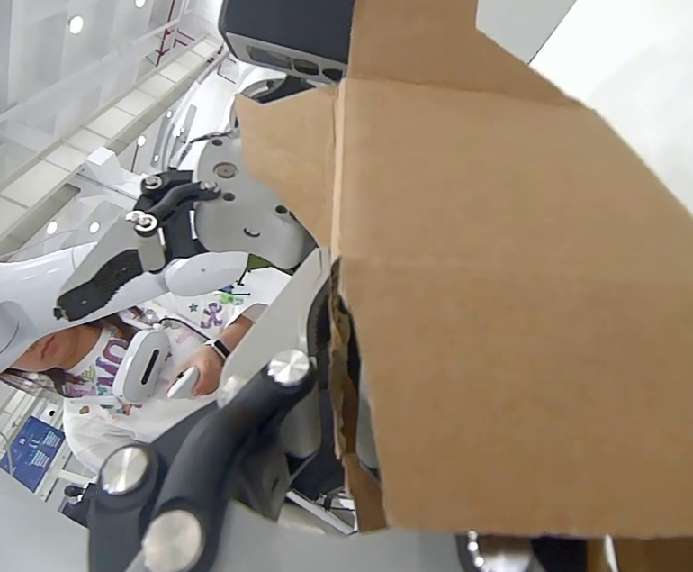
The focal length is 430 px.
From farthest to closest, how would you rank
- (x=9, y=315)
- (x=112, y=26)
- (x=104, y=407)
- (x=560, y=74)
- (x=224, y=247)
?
(x=112, y=26)
(x=104, y=407)
(x=9, y=315)
(x=560, y=74)
(x=224, y=247)

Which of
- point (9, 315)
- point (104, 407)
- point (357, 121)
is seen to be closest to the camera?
point (357, 121)

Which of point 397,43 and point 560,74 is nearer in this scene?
point 397,43

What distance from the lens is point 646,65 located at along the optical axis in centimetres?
30.5

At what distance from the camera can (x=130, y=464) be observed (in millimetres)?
76

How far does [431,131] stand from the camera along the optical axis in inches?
4.08

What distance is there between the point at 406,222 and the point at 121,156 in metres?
6.551

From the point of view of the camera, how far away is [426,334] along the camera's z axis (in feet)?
0.231

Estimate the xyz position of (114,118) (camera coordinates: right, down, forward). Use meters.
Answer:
(-3.136, -2.273, 5.647)

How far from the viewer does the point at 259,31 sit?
0.136 m

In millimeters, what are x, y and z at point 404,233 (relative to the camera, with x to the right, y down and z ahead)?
(11, -11, 82)

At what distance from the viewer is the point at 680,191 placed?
25.0 centimetres

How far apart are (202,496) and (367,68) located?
0.357 ft

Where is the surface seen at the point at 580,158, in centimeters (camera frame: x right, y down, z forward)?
(5.7, -3.1, 9.9)

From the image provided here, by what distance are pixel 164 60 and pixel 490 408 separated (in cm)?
745.9

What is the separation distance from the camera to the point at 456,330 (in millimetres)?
71

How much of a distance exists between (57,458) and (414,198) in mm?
5703

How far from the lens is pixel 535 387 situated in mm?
68

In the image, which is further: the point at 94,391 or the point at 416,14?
the point at 94,391

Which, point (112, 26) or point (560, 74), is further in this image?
point (112, 26)

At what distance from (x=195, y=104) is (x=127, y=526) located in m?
6.671

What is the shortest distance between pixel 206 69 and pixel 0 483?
6644mm

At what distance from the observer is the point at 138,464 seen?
76 millimetres
